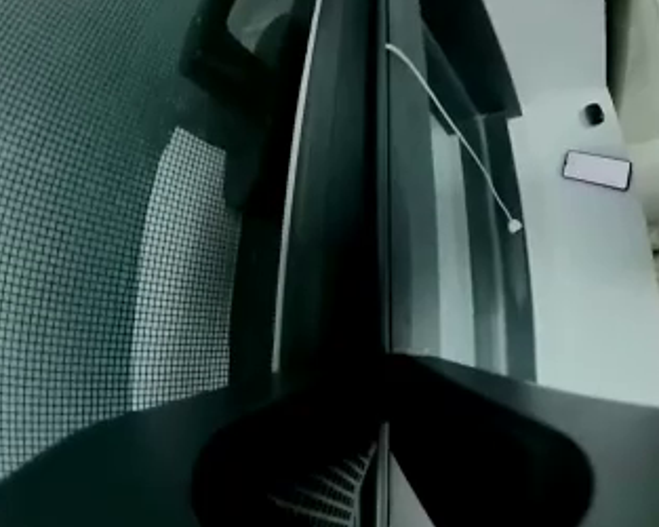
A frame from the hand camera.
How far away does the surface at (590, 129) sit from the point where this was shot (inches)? 23.2 inches
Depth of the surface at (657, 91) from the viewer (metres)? 0.496 metres
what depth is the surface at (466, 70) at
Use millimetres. 596 millimetres
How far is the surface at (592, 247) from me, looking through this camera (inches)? 23.0 inches
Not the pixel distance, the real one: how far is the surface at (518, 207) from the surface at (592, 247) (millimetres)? 205 millimetres
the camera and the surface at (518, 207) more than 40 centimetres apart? yes
